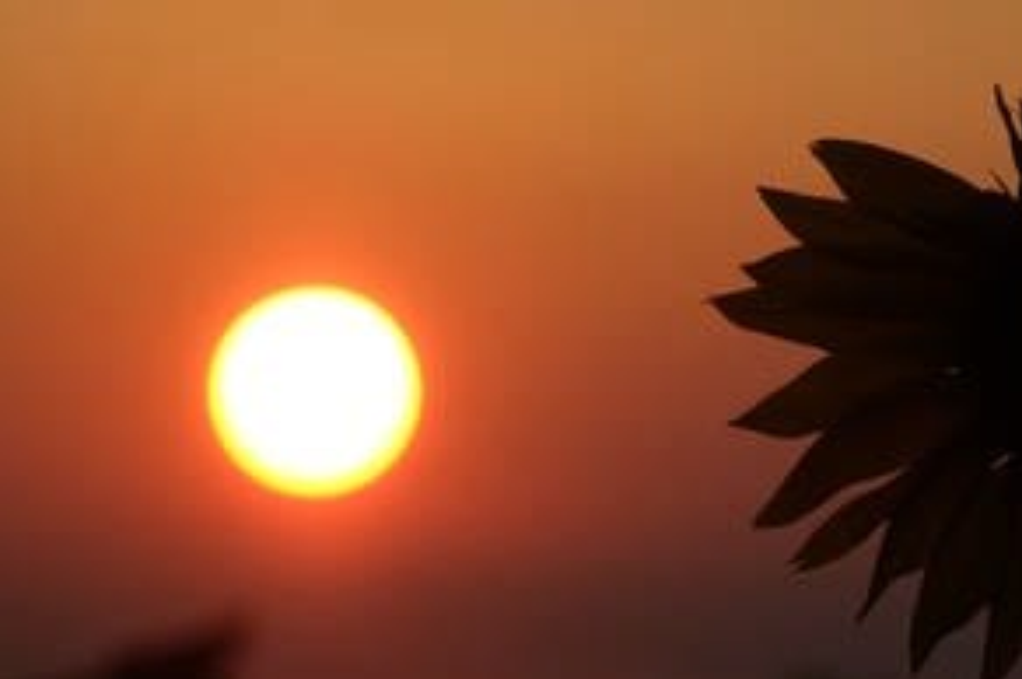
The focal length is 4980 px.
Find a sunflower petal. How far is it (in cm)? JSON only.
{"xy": [827, 323], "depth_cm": 171.0}
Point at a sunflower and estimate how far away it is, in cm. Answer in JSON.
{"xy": [995, 390], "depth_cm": 175.4}
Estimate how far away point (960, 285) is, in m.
1.770
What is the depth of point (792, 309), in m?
1.751
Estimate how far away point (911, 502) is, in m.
1.696
